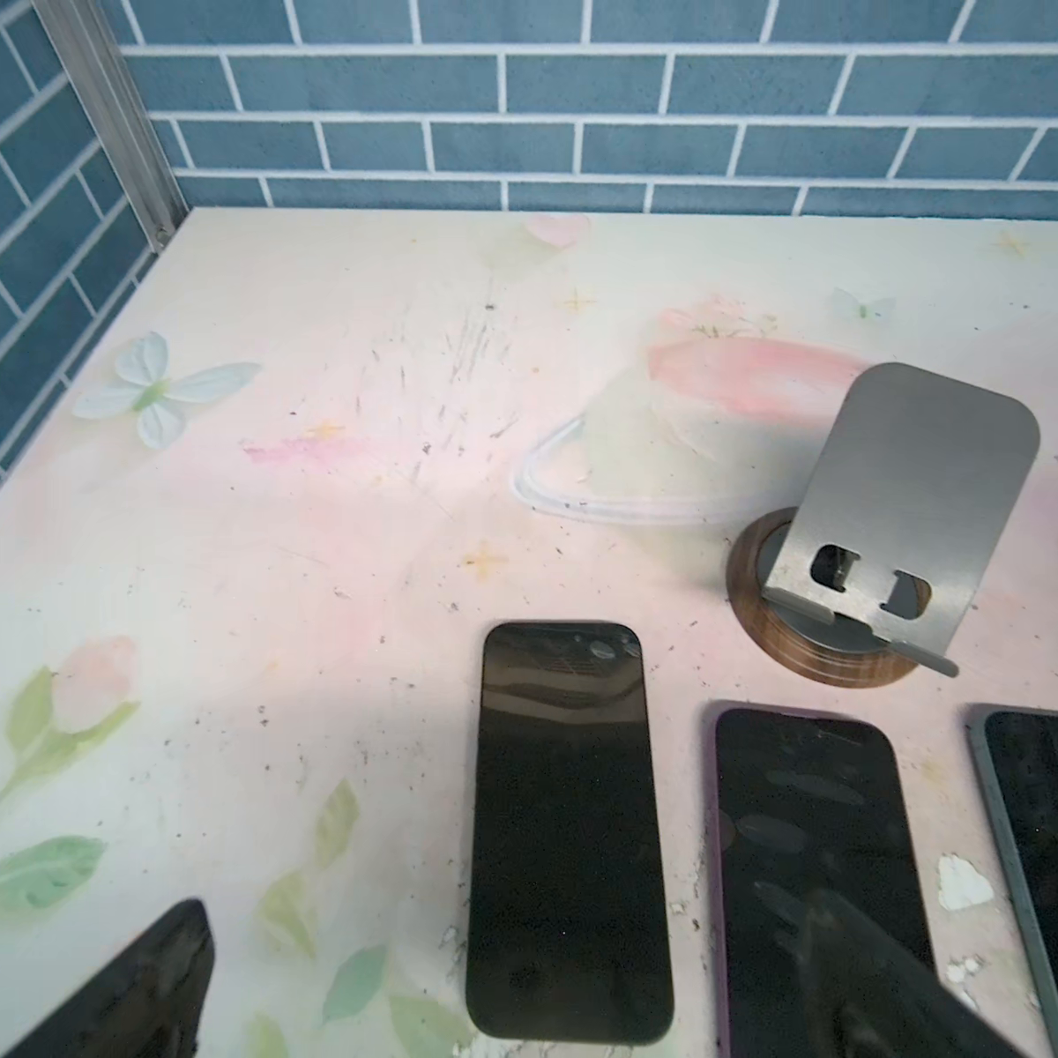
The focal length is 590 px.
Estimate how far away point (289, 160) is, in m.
0.524
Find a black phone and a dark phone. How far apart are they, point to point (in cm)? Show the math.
Black phone: pixel (566, 972), depth: about 21.1 cm
Dark phone: pixel (814, 828), depth: about 23.0 cm
Offset across the image: about 10.6 cm
Depth offset = 23.0 - 21.1 = 1.9 cm
Distance = sqrt(offset across the image^2 + depth offset^2) = sqrt(10.6^2 + 1.9^2) = 10.8 cm
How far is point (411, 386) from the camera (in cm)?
38.6
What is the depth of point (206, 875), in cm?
23.7
